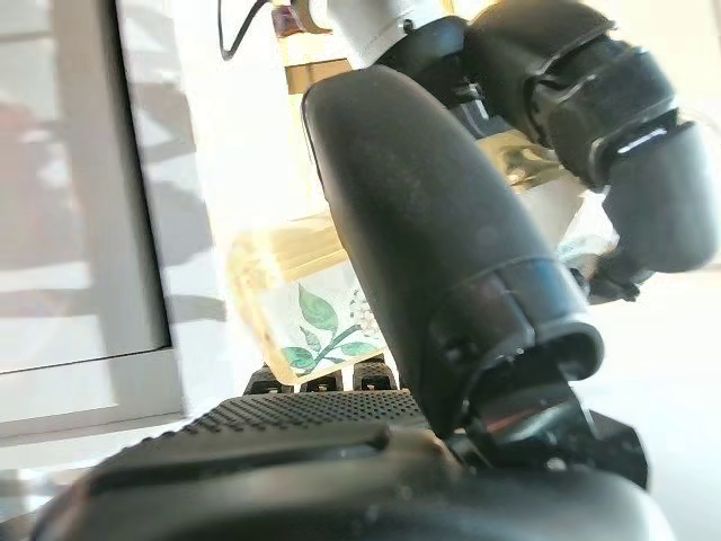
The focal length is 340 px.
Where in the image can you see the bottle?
(281, 293)

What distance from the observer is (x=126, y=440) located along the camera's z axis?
0.272m

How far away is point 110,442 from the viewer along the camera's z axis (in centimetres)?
27.3

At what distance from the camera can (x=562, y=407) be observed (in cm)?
5.2
